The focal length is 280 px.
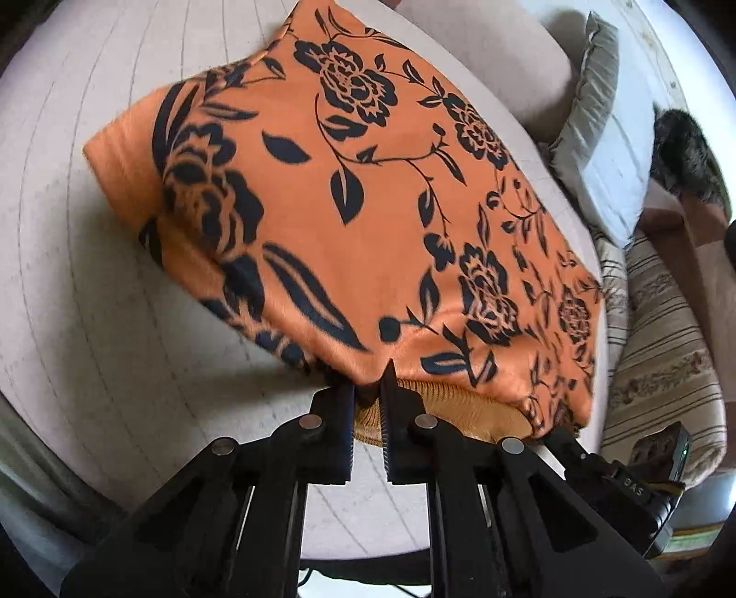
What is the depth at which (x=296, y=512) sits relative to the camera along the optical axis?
5.2 cm

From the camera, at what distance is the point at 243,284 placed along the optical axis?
8.8 cm

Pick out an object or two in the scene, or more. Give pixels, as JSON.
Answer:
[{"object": "beige bolster", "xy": [497, 51]}, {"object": "grey-blue pillow", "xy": [603, 152]}, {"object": "striped sofa seat", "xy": [663, 350]}, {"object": "light quilted cushion", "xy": [92, 322]}]

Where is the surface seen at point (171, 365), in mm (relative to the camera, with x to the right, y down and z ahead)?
(-77, 26, 93)

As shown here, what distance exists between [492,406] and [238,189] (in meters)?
0.178

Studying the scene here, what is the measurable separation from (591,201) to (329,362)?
0.617 meters

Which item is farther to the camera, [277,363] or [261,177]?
[277,363]

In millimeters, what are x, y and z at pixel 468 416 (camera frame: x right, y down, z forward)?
(60, 66, 146)

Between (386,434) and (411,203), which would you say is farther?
(411,203)

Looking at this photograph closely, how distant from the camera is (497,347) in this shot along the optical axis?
161 mm

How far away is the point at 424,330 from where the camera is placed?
132 mm

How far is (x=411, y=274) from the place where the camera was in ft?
0.439

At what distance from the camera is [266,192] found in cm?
9.2

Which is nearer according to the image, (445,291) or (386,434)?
(386,434)

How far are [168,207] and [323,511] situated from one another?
0.504ft

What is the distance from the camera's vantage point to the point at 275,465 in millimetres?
62

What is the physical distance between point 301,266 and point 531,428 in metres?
0.212

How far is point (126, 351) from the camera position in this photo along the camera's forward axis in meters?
0.083
